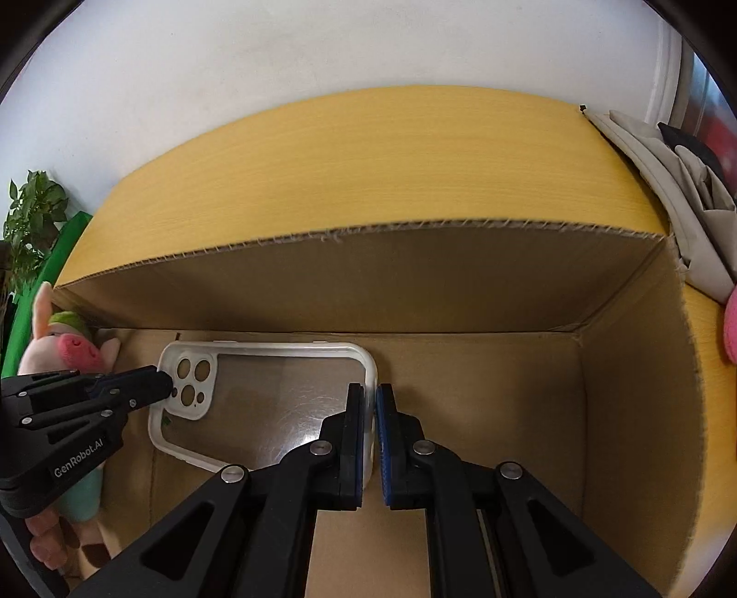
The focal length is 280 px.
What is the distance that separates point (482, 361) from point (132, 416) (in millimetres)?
254

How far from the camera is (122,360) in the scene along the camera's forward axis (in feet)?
0.628

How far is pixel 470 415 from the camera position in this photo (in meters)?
0.129

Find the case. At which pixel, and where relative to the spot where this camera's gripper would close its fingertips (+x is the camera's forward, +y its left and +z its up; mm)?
(277,395), offset (15, 47, -11)

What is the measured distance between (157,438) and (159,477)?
0.032 meters

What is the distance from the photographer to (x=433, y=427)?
129 mm

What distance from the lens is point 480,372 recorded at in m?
0.139

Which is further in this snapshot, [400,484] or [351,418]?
[351,418]

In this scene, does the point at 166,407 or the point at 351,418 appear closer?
the point at 351,418

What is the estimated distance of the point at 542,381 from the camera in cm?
12.8

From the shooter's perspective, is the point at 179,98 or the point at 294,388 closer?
the point at 294,388

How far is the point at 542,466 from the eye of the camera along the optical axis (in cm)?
10.5

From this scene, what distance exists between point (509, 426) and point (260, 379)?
5.39 inches

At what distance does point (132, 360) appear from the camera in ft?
0.618

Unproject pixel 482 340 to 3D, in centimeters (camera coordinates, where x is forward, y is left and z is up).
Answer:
(14.8, -6.7, -1.8)

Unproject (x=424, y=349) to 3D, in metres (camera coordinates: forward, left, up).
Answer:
(0.152, -0.034, -0.022)

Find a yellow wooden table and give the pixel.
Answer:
(369, 165)

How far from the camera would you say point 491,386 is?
134 mm

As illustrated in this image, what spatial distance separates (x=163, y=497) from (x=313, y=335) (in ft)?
0.537

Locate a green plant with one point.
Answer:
[26,221]
